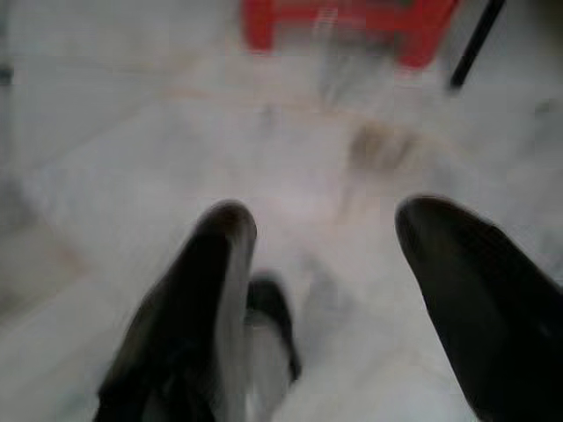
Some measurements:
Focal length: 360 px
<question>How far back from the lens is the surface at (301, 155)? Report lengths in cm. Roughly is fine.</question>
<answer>About 61 cm</answer>
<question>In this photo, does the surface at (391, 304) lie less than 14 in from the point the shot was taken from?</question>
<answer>No</answer>
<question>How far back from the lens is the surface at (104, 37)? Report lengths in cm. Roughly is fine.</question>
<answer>About 80 cm</answer>
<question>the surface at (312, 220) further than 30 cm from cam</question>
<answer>Yes</answer>
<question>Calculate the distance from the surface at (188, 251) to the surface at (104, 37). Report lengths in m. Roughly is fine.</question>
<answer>About 0.90 m</answer>
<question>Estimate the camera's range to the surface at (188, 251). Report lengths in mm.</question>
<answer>About 73 mm</answer>
